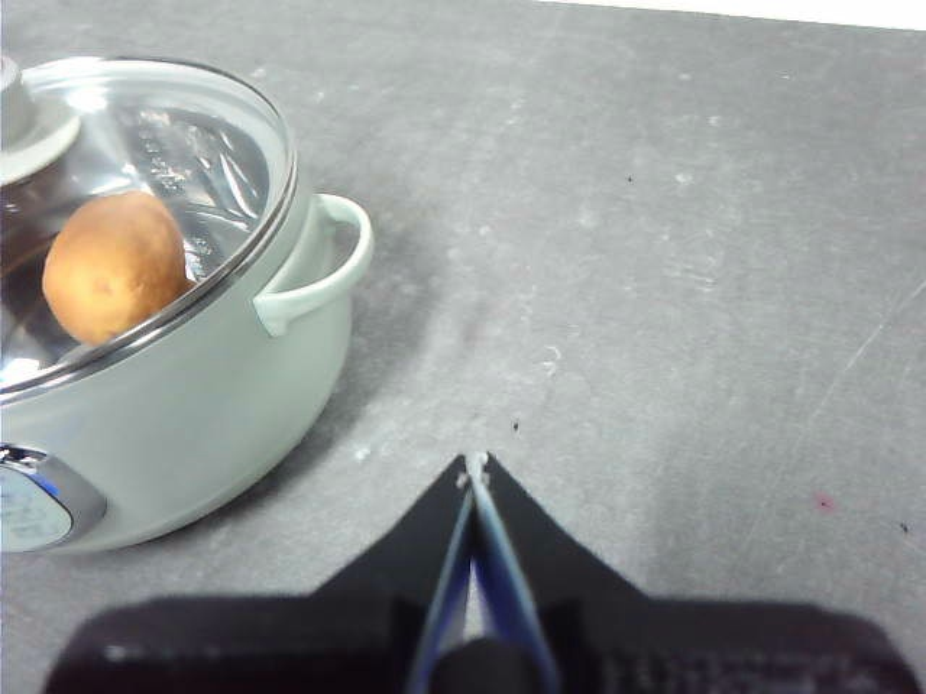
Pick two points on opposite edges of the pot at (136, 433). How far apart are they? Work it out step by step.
True size ≈ 23.8 cm
Edges: (186, 64), (186, 522)
Size in the image = 522 − 64 = 458 px
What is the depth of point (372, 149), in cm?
53.9
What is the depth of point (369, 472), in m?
0.352
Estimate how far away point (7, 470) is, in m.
0.238
